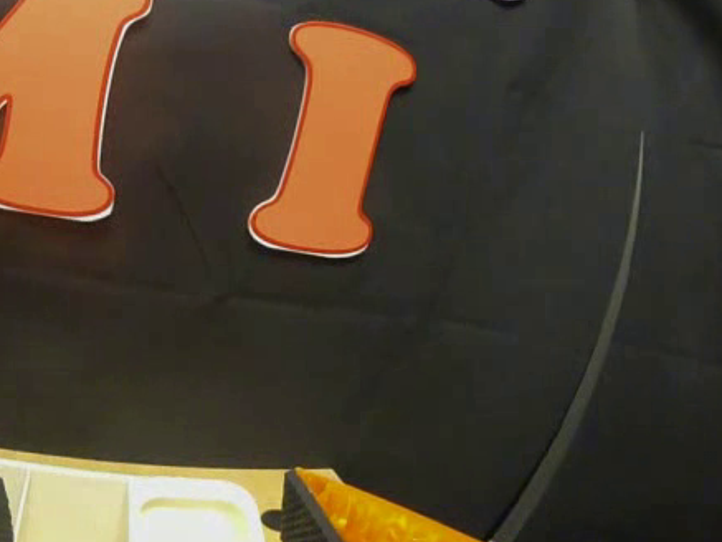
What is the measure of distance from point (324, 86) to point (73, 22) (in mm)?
270

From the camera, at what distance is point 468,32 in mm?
606

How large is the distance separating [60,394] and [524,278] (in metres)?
0.635

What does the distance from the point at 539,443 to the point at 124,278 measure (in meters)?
0.766

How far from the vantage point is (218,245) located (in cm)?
54.9

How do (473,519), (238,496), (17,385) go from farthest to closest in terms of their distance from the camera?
1. (473,519)
2. (17,385)
3. (238,496)

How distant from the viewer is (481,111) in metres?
0.638

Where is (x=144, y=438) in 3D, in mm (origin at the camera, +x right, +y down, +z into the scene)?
(-258, 245, 603)

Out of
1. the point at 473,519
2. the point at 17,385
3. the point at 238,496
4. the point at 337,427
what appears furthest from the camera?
the point at 473,519

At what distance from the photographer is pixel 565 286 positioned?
78.1 cm

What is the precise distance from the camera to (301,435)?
68.6 cm

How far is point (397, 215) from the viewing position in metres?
0.625

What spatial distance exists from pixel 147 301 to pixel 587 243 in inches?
25.34

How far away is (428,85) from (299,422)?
1.627ft

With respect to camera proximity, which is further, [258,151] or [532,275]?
[532,275]

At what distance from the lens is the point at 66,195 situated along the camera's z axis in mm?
464

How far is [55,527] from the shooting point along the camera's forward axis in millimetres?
320

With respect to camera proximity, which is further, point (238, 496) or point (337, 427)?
point (337, 427)

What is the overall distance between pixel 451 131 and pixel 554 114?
0.192m

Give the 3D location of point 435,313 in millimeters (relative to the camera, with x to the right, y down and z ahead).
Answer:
(100, 60, 692)

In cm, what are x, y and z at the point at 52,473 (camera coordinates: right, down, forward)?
(-20.9, 17.2, 31.2)

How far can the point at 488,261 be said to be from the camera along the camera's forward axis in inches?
27.67

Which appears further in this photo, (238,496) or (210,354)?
(210,354)
